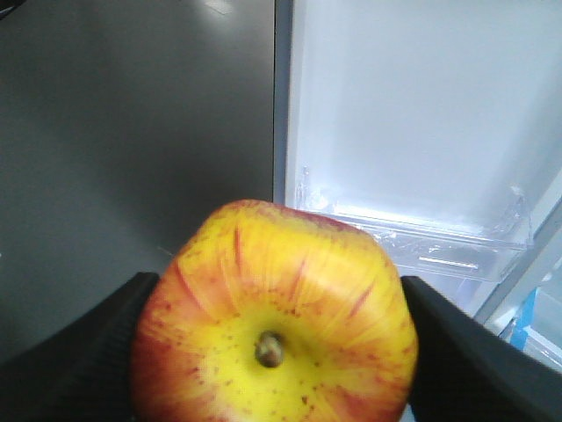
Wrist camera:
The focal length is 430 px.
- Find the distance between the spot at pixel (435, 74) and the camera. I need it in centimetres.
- About 47.7 cm.
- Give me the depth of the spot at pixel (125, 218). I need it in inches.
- About 53.8 in.
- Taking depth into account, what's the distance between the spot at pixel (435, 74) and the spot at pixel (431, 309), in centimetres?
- About 42.8 cm.
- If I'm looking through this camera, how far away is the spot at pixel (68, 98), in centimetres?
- About 167.6 cm.
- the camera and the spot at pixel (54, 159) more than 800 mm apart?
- Yep.
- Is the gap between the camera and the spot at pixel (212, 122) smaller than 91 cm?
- Nope.
